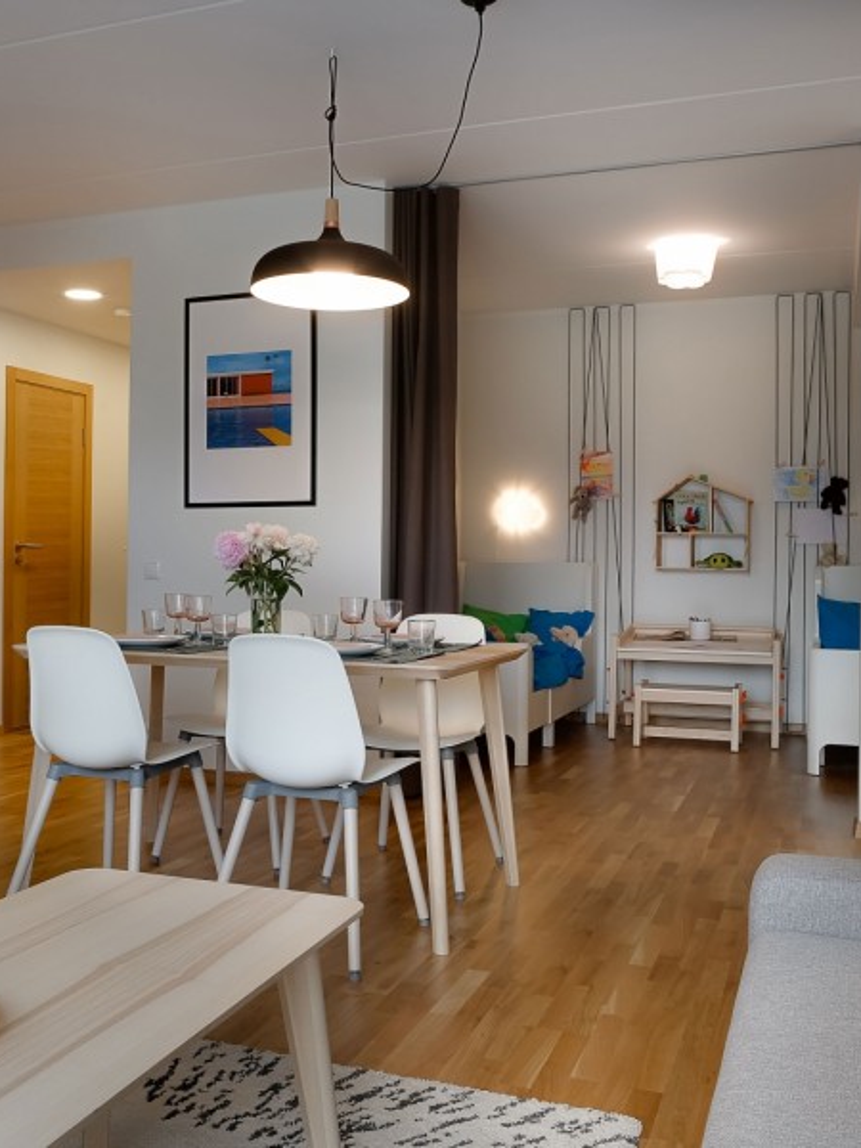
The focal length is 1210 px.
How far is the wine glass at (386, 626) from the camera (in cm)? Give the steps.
Edge pixels: (388, 598), (388, 647)
True size ≈ 14.7 cm
Size in pixels = 647 − 598 = 49 px
Distance from the camera = focal length × true size ÷ size in pixels = 1210 × 14.7 ÷ 49 = 363.0 cm
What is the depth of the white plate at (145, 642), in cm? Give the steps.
Edge pixels: (116, 641), (185, 639)
True size ≈ 22.3 cm
Size in pixels = √((185 − 116)² + (641 − 639)²) = 69 px
Distance from the camera = focal length × true size ÷ size in pixels = 1210 × 22.3 ÷ 69 = 391.1 cm
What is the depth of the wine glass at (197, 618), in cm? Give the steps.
Edge pixels: (198, 594), (198, 641)
True size ≈ 15.0 cm
Size in pixels = 641 − 594 = 47 px
Distance from the camera = focal length × true size ÷ size in pixels = 1210 × 15.0 ÷ 47 = 386.2 cm
